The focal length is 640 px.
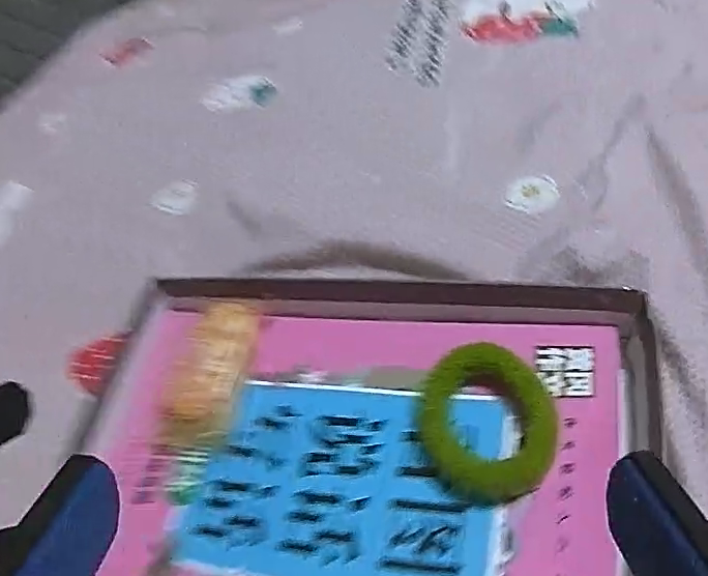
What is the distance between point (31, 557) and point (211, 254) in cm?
37.2

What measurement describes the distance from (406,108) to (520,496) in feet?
1.094

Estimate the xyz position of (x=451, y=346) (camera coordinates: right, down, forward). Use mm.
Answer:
(55, 33, 352)

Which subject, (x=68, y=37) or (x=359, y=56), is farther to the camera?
(x=68, y=37)

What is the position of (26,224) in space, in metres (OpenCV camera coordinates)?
(-0.297, -0.057, 0.521)

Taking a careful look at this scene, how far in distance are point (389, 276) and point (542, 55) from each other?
0.937ft

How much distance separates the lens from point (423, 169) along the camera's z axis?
1.470 ft

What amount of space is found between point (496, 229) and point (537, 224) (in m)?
0.027

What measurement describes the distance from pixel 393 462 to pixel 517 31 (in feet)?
1.460

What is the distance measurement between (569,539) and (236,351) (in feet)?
0.670

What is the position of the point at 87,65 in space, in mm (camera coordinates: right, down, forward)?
(-339, -280, 722)

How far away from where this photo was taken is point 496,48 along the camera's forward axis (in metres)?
0.553

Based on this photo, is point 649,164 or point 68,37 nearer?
point 649,164

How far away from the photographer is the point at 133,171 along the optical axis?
531mm

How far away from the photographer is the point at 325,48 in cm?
61.2

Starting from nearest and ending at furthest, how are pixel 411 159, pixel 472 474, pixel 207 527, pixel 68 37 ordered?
pixel 472 474 → pixel 207 527 → pixel 411 159 → pixel 68 37

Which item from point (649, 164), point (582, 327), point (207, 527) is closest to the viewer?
point (207, 527)

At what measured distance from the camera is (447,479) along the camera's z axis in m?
0.294

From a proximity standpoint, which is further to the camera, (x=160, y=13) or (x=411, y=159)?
(x=160, y=13)

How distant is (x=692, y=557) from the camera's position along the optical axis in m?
0.079

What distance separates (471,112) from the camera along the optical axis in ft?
1.594

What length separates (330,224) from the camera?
1.410 feet

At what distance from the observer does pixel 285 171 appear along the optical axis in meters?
0.481
